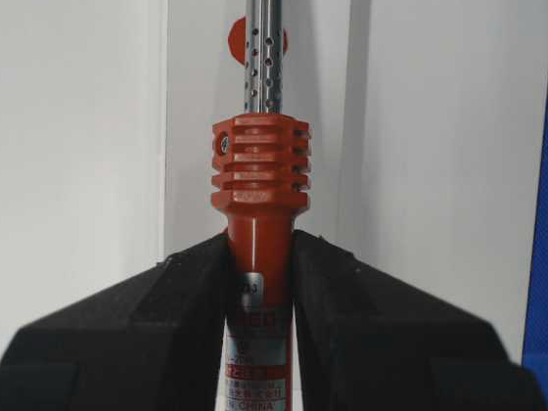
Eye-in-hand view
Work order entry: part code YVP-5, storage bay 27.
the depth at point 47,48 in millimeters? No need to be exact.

191

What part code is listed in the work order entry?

The part code listed is YVP-5.

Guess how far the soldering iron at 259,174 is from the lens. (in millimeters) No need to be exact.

147

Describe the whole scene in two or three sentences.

A tool that looks like a soldering iron, with a red-orange handle and a perforated metal shaft, is positioned upright in the frame between two black gripper fingers. Behind it are pale panels or surfaces with a round red shape partly hidden by the shaft. A strip of blue runs along the right edge.

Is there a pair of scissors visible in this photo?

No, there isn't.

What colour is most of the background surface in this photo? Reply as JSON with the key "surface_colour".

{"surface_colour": "white"}

